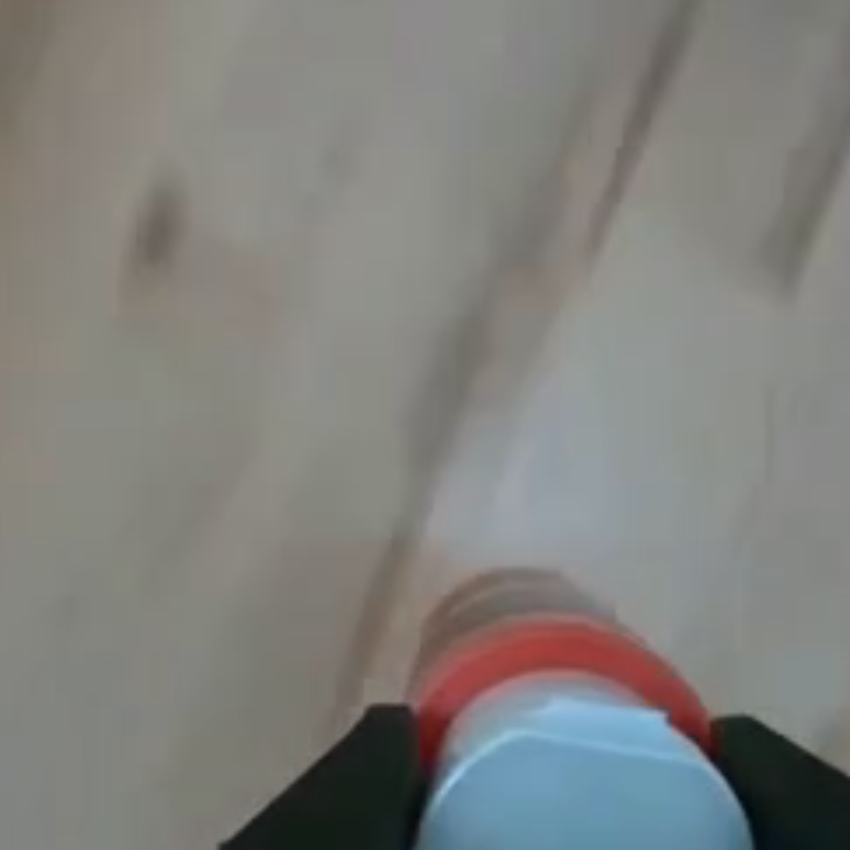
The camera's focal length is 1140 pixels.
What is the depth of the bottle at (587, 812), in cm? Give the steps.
True size ~ 2.4 cm
Edges: (419, 815), (741, 810)
Size in the image = sqrt((741 - 419)**2 + (815 - 810)**2) = 322 px
Depth = focal length * true size / size in the image = 1140 * 2.4 / 322 = 8.5 cm
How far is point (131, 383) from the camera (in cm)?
22.7
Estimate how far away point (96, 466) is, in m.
0.227
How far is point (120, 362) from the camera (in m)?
0.226
